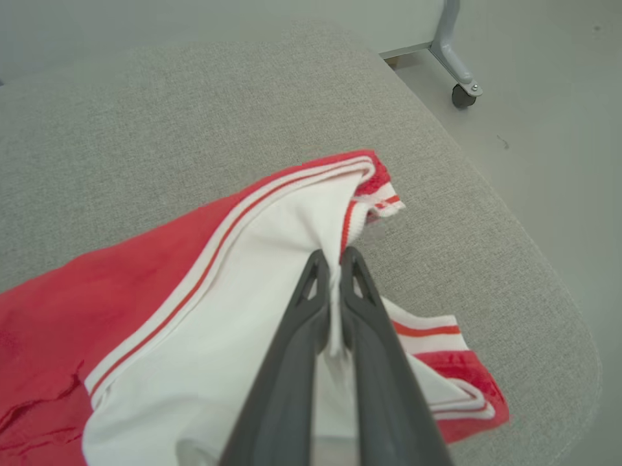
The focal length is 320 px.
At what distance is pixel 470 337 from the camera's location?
0.671 ft

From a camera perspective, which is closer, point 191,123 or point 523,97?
point 191,123

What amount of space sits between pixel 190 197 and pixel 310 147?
10.3 cm

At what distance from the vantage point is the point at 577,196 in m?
0.798

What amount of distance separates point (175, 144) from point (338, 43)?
219mm

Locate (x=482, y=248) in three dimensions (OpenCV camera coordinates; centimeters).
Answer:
(12.9, 1.2, 23.4)

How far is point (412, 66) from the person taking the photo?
38.51 inches

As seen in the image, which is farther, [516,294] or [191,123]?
[191,123]

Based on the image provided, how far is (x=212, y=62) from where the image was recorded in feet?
1.029

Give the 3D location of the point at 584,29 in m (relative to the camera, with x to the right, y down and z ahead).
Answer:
(1.023, -0.763, 1.106)

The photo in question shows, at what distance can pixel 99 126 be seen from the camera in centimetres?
26.6

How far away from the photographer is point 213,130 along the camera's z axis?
0.268m

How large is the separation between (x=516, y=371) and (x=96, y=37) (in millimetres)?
713

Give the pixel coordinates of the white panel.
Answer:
(244, 272)

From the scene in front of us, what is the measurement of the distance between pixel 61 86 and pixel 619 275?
1.073 m

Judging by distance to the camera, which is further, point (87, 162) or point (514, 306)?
point (87, 162)

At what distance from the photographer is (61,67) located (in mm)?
313

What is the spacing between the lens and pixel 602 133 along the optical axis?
888 millimetres
